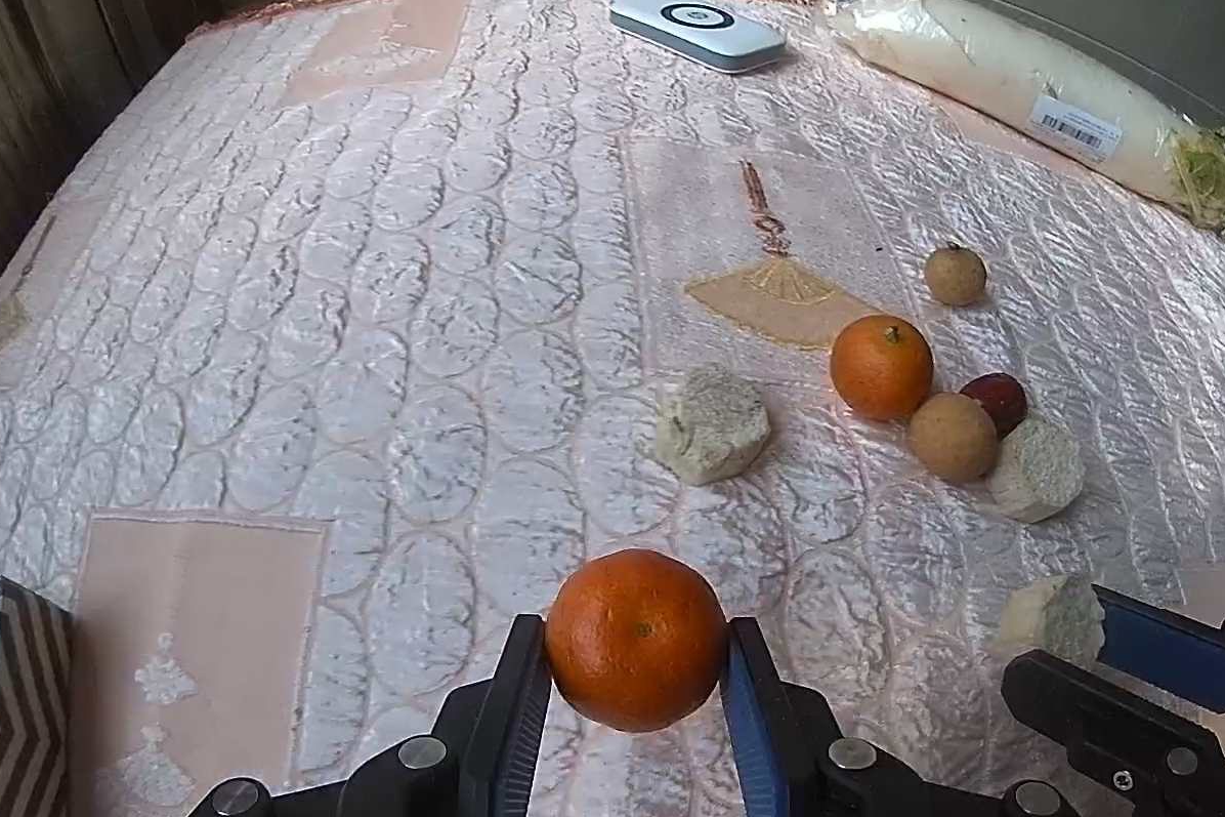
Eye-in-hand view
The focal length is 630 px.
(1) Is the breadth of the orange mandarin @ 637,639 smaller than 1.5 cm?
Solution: No.
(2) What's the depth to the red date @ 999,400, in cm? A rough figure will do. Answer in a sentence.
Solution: The camera is separated from the red date @ 999,400 by 18 cm.
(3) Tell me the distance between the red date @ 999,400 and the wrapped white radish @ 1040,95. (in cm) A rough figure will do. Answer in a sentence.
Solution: A straight line from the red date @ 999,400 to the wrapped white radish @ 1040,95 would be 24 cm long.
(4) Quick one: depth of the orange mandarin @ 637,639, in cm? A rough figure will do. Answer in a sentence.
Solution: From the lens, the orange mandarin @ 637,639 is about 11 cm away.
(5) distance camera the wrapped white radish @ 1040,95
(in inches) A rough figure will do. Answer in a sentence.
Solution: The wrapped white radish @ 1040,95 sits 10 in from the camera.
